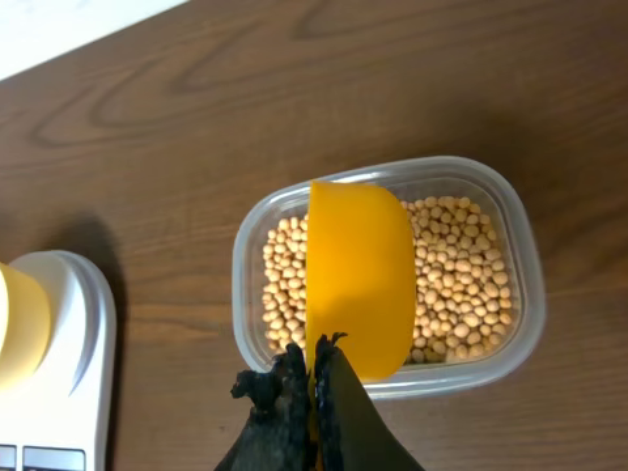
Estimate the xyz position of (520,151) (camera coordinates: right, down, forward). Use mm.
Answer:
(138, -57, 288)

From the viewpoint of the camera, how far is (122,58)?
1.497 ft

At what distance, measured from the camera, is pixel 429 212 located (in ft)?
0.823

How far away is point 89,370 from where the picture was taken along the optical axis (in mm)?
326

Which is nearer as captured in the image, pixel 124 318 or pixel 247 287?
pixel 247 287

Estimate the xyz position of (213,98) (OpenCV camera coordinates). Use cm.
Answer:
(-9.4, -12.9, 39.5)

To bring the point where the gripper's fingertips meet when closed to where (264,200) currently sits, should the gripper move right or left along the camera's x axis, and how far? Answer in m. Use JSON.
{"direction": "left", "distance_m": 0.026}

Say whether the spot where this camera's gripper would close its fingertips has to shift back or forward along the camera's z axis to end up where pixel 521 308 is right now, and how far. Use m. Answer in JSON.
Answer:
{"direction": "forward", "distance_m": 0.108}

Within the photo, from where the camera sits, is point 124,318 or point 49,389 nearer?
point 49,389

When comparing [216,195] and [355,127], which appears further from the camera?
[216,195]

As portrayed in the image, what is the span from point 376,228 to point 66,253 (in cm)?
34.3

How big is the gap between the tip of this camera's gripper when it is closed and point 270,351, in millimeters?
151

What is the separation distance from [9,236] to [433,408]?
448mm

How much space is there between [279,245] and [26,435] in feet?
0.880

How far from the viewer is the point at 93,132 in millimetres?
438

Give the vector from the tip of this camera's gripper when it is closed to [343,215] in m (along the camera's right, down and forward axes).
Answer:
(0.012, -0.040, 0.027)

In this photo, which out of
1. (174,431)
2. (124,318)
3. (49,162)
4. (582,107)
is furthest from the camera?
(49,162)

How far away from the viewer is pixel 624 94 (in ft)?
0.910

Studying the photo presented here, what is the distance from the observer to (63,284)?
0.340m

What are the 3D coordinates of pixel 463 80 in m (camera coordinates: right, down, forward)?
(0.111, -0.115, 0.317)

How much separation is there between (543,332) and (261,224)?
7.07 inches

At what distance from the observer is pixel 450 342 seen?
221 millimetres

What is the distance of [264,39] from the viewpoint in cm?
39.5

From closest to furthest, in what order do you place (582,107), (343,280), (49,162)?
(343,280)
(582,107)
(49,162)

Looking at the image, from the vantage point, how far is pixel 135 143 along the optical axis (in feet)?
1.355

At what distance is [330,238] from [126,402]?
29.9 centimetres

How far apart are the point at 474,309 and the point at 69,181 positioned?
1.332ft
